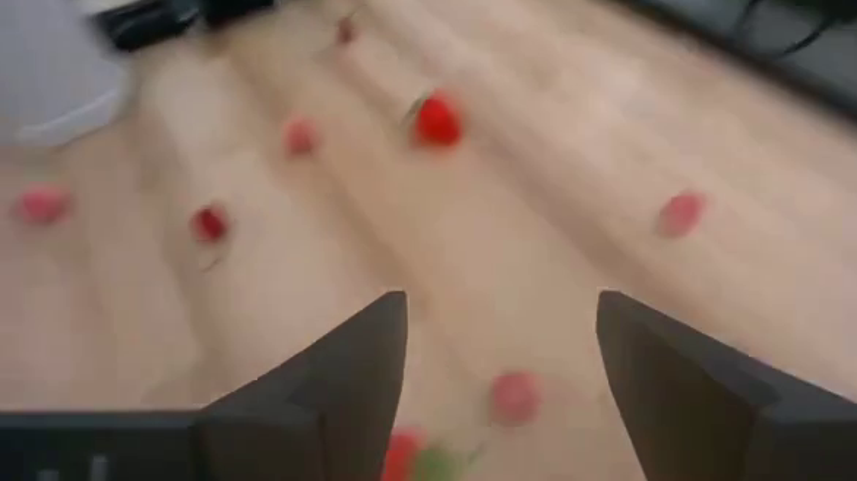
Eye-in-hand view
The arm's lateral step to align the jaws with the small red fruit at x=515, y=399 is 19 mm to the right.
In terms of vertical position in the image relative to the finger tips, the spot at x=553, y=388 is further down.
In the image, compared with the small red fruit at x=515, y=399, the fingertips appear higher.
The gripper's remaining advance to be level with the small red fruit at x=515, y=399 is 130 mm.
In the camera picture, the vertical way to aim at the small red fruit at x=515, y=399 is down.
